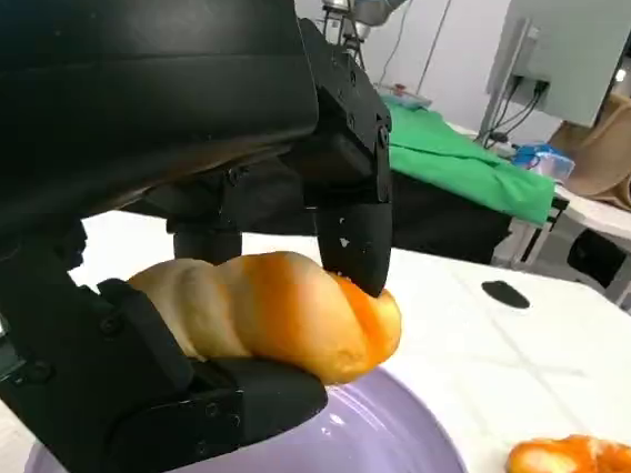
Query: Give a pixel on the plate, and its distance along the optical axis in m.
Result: 409,460, 0.24 meters
